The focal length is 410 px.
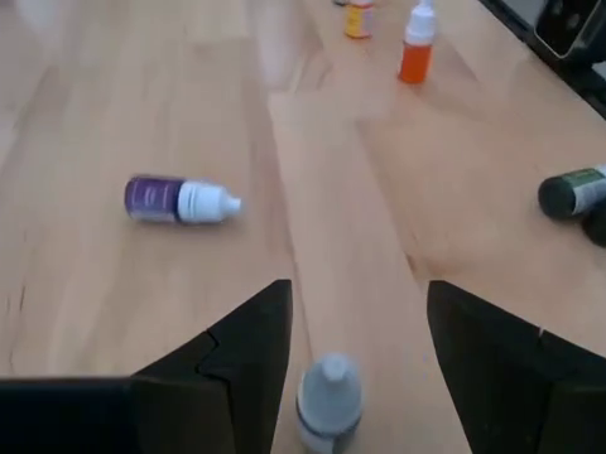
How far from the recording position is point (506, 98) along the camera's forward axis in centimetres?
26.4

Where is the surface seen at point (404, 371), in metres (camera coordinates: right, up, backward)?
(0.037, -0.053, -0.147)

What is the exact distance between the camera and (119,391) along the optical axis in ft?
0.118

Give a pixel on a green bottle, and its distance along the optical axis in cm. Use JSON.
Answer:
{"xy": [581, 191], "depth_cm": 17.4}

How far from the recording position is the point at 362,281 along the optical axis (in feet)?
0.567

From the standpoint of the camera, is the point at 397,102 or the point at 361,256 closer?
the point at 361,256

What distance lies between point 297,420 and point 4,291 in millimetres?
130

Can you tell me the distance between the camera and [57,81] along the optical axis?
0.276m

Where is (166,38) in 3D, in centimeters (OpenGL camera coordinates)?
(-10.4, 14.4, -31.8)

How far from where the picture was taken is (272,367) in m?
0.084

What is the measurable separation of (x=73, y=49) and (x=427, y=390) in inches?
12.79

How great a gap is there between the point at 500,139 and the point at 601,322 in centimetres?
12.0

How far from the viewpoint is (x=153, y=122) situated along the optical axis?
9.70 inches

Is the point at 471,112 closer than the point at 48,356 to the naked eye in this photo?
No

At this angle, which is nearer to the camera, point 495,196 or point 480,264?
point 480,264

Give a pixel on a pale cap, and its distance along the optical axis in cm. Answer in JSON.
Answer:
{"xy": [328, 396], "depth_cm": 10.3}

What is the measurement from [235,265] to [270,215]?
0.032 metres

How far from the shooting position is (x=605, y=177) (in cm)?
17.9

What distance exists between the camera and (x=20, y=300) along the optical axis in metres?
0.169
